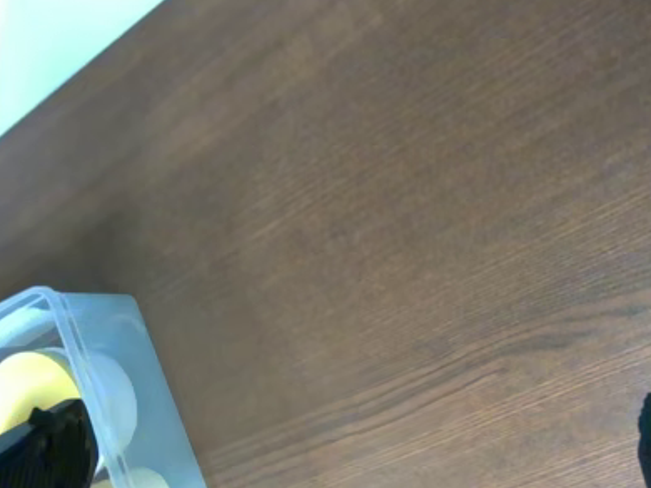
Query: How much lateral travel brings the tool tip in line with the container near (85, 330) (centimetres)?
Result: Left by 20.7 cm
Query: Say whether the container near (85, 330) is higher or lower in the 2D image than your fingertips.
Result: Higher
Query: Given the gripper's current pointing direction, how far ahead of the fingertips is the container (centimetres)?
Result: Around 27.1 cm
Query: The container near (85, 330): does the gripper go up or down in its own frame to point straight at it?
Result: Down
